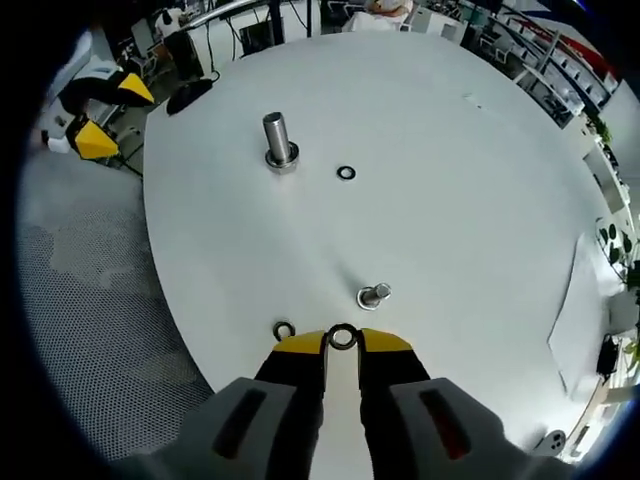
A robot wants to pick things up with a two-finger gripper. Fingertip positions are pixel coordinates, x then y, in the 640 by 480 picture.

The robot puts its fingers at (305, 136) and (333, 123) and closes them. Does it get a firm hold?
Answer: No

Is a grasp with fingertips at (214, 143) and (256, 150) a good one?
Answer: No

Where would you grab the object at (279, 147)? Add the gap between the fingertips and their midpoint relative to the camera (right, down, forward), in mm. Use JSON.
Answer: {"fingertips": [[251, 139], [305, 146]], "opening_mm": 59, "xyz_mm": [-56, -93, 184]}

